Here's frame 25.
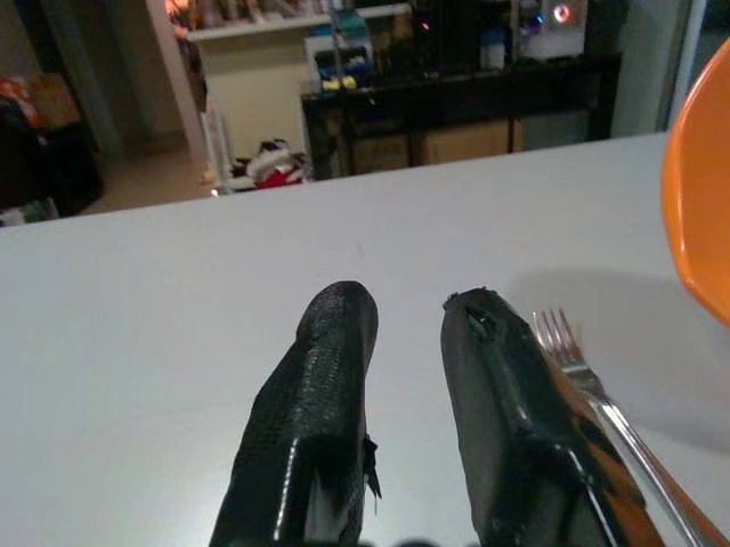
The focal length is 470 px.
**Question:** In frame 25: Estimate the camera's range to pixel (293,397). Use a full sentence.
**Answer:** Pixel (293,397) has a depth from the camera of 0.064 metres.

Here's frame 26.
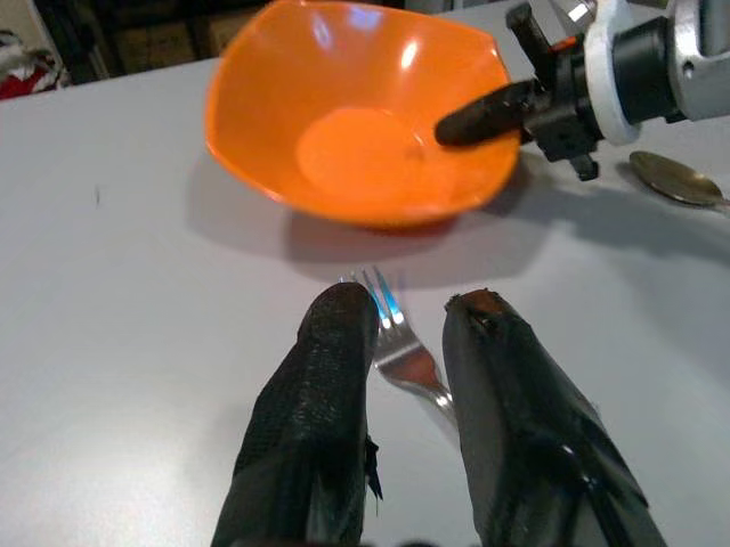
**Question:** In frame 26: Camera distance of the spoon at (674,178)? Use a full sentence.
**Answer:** Measured from the camera, the spoon at (674,178) is 0.317 metres away.

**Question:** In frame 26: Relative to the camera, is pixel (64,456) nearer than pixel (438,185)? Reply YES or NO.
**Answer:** YES

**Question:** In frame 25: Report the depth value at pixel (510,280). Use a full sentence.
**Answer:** Pixel (510,280) appears at a camera distance of 0.400 metres.

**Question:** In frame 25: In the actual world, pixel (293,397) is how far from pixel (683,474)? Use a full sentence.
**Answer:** The actual distance between pixel (293,397) and pixel (683,474) is close to 0.253 metres.

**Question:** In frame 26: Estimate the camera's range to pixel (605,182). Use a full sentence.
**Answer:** The camera depth at pixel (605,182) is 0.321 metres.

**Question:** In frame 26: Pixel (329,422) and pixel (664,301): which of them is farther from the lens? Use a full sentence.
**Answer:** Out of pixel (329,422) and pixel (664,301), the one further from the camera is pixel (664,301).

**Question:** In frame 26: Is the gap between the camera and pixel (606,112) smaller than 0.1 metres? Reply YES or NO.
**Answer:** NO

